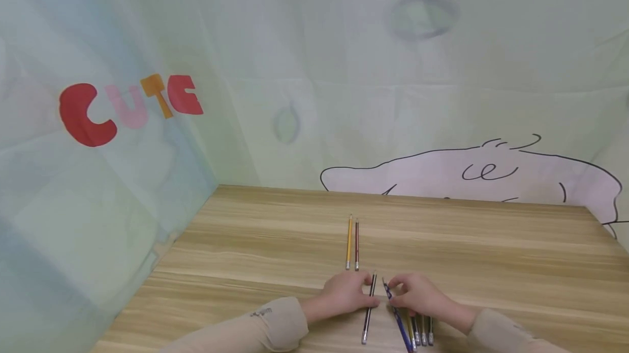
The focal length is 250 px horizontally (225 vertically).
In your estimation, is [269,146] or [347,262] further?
[269,146]

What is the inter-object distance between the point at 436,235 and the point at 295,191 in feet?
1.263

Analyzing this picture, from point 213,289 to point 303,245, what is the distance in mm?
198

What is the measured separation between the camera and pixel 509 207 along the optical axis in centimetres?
60.9

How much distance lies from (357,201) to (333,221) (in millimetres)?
99

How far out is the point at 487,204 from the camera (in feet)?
2.055

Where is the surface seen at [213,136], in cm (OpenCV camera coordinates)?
(-25.6, -11.4, 64.9)

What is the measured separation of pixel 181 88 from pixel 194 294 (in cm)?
47.4

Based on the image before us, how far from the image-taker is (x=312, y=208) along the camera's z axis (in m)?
0.658

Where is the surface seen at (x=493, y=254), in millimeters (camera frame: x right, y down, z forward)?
(380, 185, 506)

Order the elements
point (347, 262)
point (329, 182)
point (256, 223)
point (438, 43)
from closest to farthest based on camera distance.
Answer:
1. point (438, 43)
2. point (347, 262)
3. point (256, 223)
4. point (329, 182)

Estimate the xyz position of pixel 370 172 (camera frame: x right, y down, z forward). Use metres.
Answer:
(0.145, -0.010, 0.640)

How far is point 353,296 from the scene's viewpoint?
0.403m

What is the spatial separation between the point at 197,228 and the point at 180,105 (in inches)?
12.74

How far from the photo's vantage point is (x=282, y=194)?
2.322ft

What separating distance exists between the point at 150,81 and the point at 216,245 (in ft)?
1.309

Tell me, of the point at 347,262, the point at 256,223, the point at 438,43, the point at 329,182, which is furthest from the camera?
the point at 329,182

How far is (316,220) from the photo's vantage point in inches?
24.40

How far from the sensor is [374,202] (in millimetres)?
664

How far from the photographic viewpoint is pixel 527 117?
46.5 centimetres

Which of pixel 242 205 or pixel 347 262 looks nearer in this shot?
pixel 347 262

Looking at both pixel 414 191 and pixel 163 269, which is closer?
pixel 163 269

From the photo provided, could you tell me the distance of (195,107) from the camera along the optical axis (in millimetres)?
592
